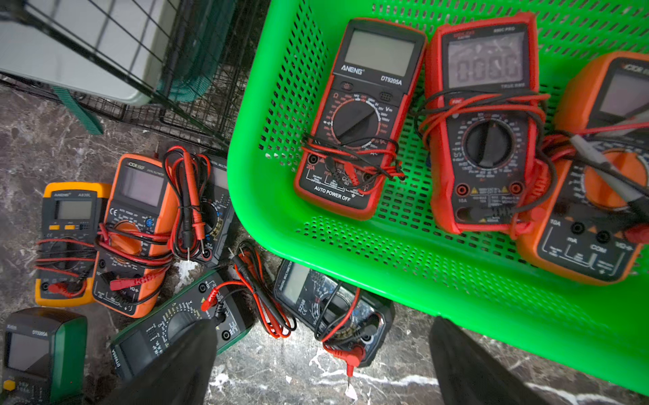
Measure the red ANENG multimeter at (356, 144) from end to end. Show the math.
Actual span ≈ 18.5 cm
Edge pixels: (340, 214), (387, 21)
Span in pixels = √((387 - 340)² + (214 - 21)²) = 199 px
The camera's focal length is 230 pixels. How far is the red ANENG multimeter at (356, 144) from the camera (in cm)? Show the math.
Depth = focal length × actual span / span in pixels = 230 × 18.5 / 199 = 21.4 cm
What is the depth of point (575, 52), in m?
0.210
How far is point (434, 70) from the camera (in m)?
0.200
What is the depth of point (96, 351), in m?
0.306
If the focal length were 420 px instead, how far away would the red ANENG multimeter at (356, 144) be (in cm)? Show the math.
Depth = focal length × actual span / span in pixels = 420 × 18.5 / 199 = 39.0 cm
